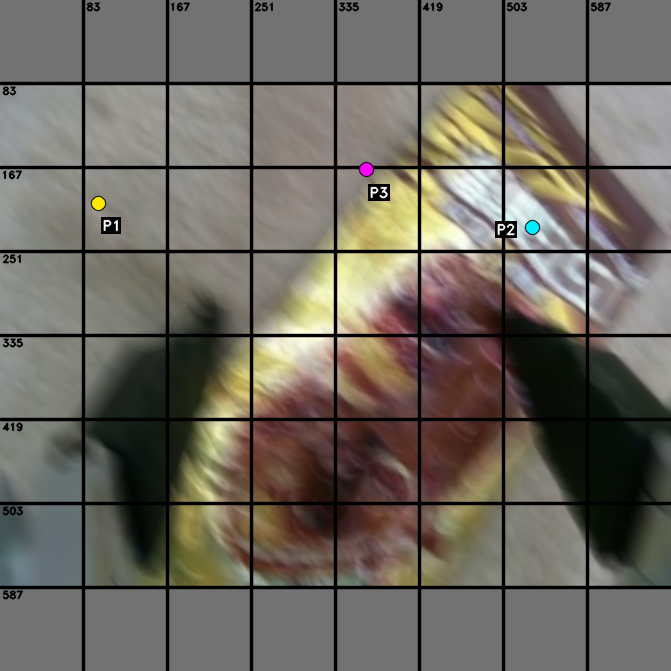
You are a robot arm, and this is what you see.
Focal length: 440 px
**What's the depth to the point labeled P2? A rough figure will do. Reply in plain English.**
The depth is 6 inches.

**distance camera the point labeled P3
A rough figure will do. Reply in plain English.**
The depth is 6 inches.

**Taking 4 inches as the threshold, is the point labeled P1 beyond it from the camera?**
yes

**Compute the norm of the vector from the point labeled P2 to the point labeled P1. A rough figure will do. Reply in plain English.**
I'd say 6 inches.

